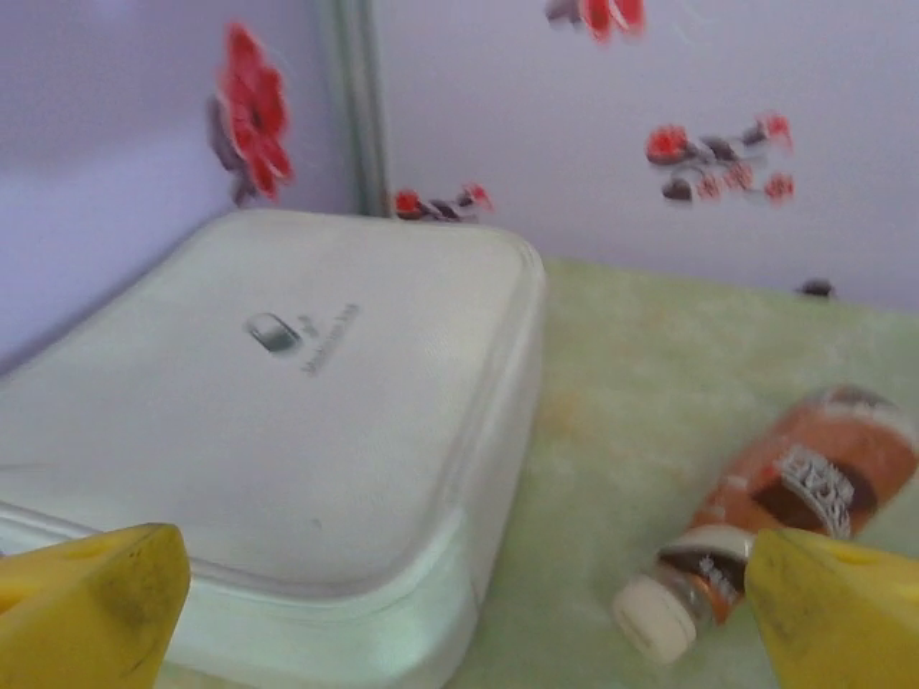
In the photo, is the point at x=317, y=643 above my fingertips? No.
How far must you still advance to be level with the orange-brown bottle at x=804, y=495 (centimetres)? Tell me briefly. About 11.2 centimeters along the axis.
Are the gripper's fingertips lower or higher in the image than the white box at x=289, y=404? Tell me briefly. The gripper's fingertips are lower in the image.
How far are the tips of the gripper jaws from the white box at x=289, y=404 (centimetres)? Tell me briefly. About 16.7 centimeters.
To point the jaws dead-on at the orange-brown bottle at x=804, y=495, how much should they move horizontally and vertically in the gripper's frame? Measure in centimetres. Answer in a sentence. Move the gripper 14.5 centimeters right and 10.2 centimeters down.
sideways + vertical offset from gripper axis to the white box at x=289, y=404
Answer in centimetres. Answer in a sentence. In the end effector's frame, pointing the fingers straight at the white box at x=289, y=404 calls for a shift of 7.7 centimeters left and 6.9 centimeters down.
